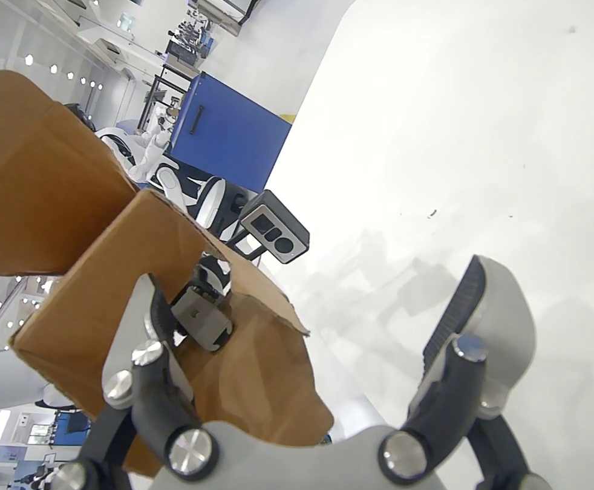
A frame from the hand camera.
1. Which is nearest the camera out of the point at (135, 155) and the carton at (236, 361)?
It looks like the carton at (236, 361) is nearer.
